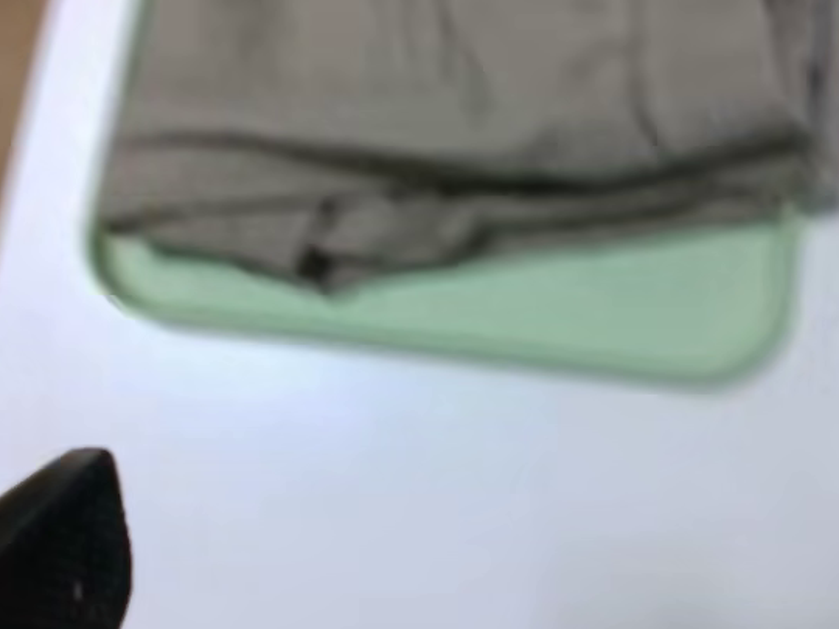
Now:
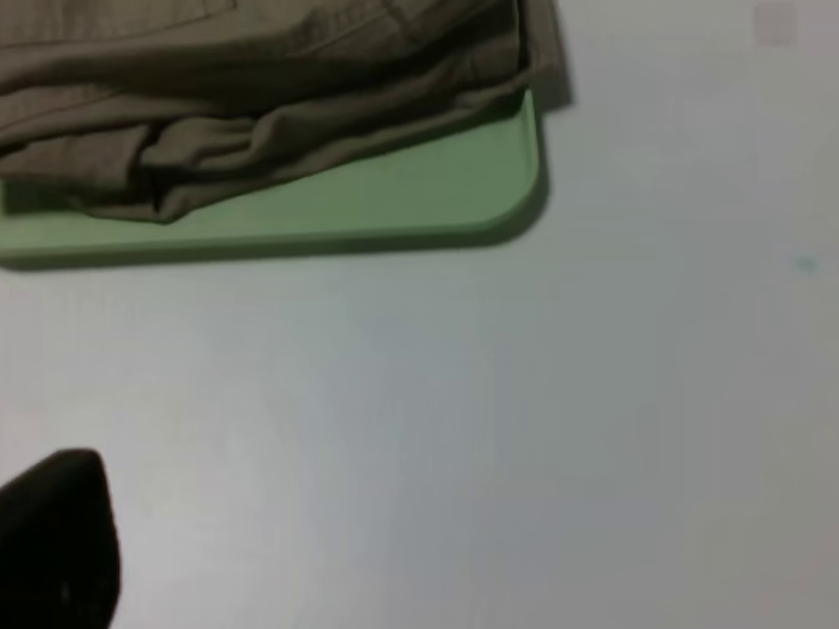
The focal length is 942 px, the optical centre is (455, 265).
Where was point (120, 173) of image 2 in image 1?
[282, 263]
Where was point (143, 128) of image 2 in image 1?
[311, 207]
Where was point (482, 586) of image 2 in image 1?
out of view
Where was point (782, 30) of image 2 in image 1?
out of view
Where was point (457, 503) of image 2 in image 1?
out of view
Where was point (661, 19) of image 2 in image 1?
out of view
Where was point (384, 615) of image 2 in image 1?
out of view
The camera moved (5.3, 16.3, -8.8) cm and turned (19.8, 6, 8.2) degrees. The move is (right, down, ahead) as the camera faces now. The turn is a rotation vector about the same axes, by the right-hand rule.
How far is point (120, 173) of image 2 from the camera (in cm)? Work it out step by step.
Same point in image 1: (282, 263)
Lens distortion: small
Corrected for the turn = (282, 263) rotated by (-19.8, -6, -8.2) degrees = (188, 641)
Parallax in y = 641 − 173 = 468 px
Pixels from centre = 641 − 265 = 376 px
Depth = (focal length × move down − pixels from centre × move ahead) / parallax = (942 × 16.3 − 376 × (-8.8)) / 468 = (15354.6 − (-3308.8)) / 468 = 18663.4 / 468 = 39.9 cm
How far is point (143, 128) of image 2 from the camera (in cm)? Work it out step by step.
Same point in image 1: (311, 207)
Lens distortion: small
Corrected for the turn = (311, 207) rotated by (-19.8, -6, -8.2) degrees = (216, 572)
Parallax in y = 572 − 128 = 444 px
Pixels from centre = 572 − 265 = 307 px
Depth = (focal length × move down − pixels from centre × move ahead) / parallax = (942 × 16.3 − 307 × (-8.8)) / 444 = (15354.6 − (-2701.6)) / 444 = 18056.2 / 444 = 40.7 cm
